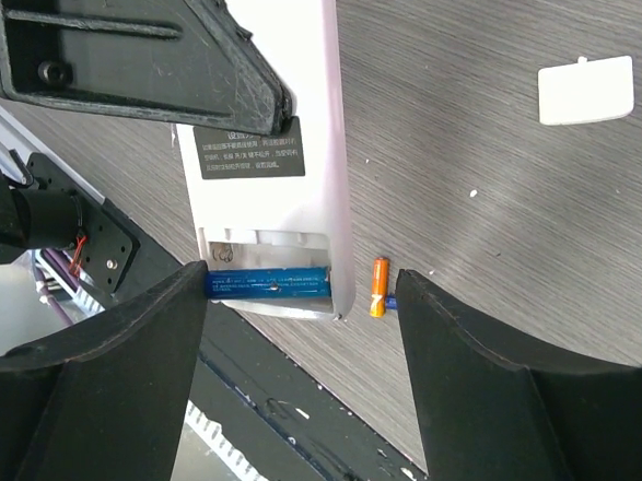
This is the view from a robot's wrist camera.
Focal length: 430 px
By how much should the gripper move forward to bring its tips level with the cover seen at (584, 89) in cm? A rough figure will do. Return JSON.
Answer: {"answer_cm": 15}
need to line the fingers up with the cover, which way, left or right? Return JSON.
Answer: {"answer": "right"}
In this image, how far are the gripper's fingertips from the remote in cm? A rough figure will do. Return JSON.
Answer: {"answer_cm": 3}
